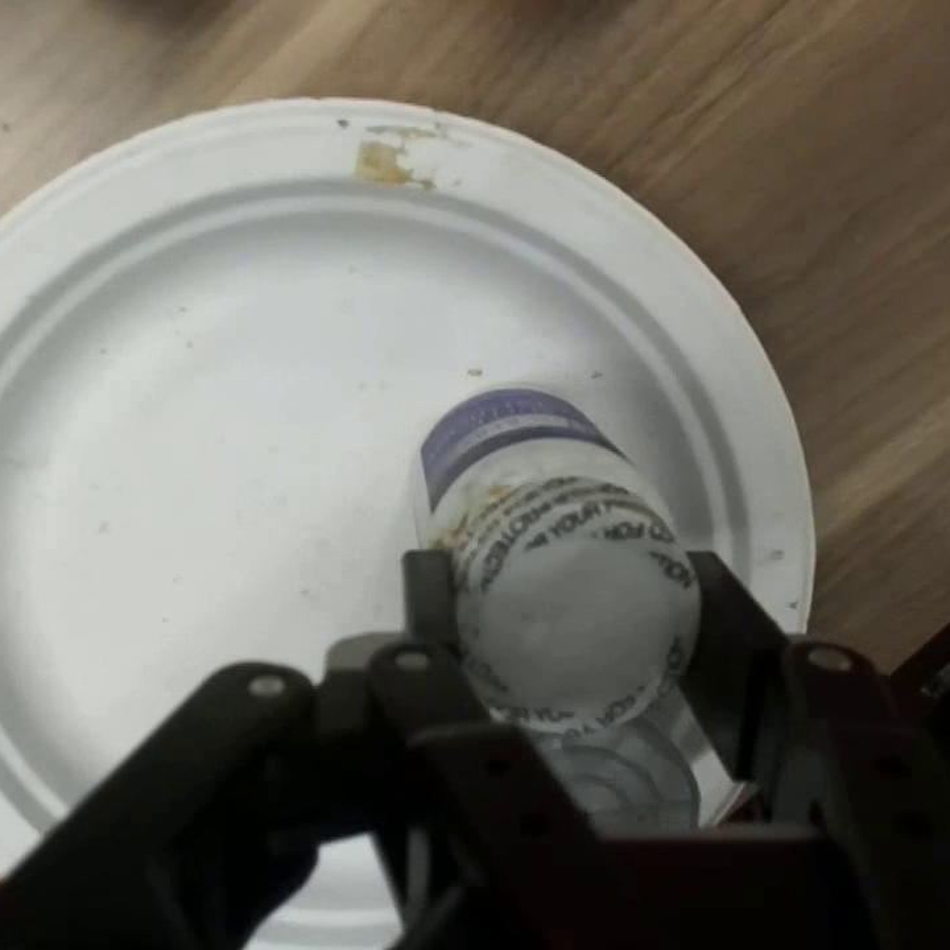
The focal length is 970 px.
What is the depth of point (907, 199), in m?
0.213
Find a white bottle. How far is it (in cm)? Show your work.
Pixel: (538, 506)
Edge pixels: (456, 591), (666, 519)
Apparent size = √((666 − 456)² + (591 − 519)²) = 222 px
Physical size ≈ 3.5 cm
Depth = focal length × physical size ÷ apparent size = 970 × 3.5 ÷ 222 = 15.3 cm
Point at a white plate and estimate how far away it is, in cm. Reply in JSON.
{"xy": [188, 354], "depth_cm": 21.9}
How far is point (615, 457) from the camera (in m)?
0.171
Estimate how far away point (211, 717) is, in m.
0.112
